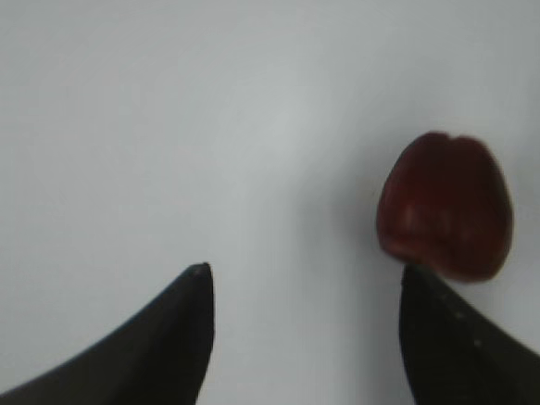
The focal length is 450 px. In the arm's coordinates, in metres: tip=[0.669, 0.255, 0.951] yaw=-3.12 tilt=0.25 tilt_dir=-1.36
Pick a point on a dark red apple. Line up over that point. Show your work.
Dark red apple: at (446, 208)
Going straight down, the gripper lands at: (316, 196)
Gap right in the image: about 0.067 m
Gap up in the image: about 0.006 m, ignoring height (the point only appears below the landing spot because of the viewpoint)
Image right, in the arm's axes = (cos(yaw), sin(yaw)) = (cos(-3.12), sin(-3.12)) = (-1.000, -0.022)
Image up, in the arm's axes = (-sin(yaw), cos(yaw)) = (0.022, -1.000)
Move = gap right * image right + gap up * image up = 0.067 * (-1.000, -0.022) + 0.006 * (0.022, -1.000) = (-0.067, -0.007) m
Goal = tip + move = (0.669, 0.255) + (-0.067, -0.007) = (0.602, 0.248) m
Distance to move = sqrt((-0.067)^2 + (-0.007)^2) = 0.067 m
Lined up to begin with (within 0.02 m)? 0.067 >= 0.02, so no
